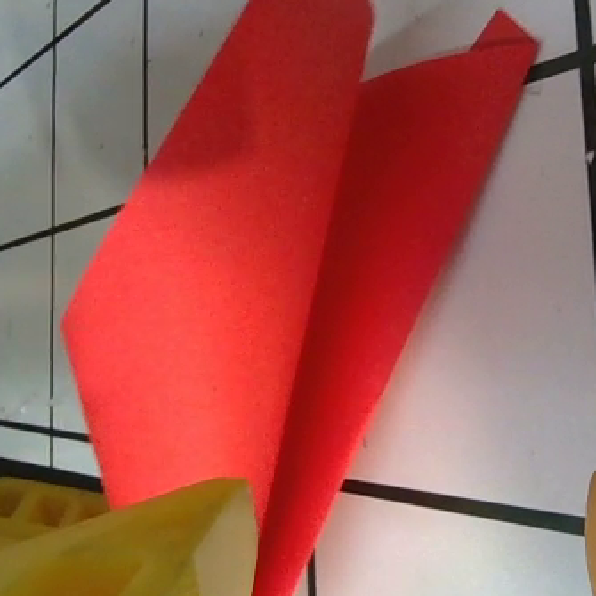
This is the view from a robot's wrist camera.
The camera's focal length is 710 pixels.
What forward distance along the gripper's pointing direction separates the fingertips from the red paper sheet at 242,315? 0.067 m
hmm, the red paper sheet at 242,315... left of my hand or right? left
